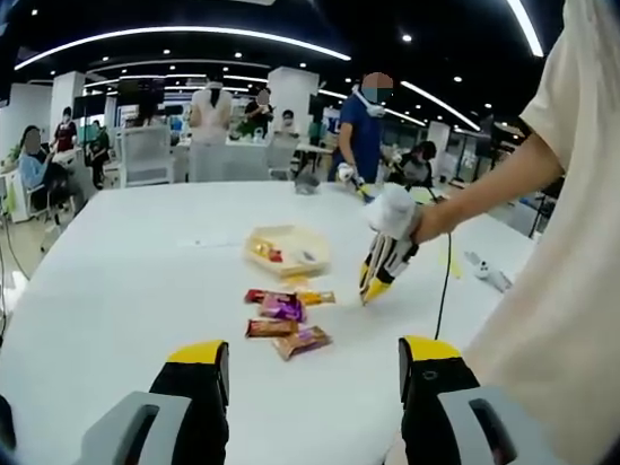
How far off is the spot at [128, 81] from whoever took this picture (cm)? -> Roughly 165.3 cm
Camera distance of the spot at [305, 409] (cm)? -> Roughly 24.6 cm
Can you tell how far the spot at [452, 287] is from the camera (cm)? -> Roughly 55.3 cm
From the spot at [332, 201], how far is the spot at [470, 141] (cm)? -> Roughly 568.5 cm
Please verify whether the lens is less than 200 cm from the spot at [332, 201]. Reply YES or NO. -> YES
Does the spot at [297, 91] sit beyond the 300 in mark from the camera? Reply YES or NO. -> NO
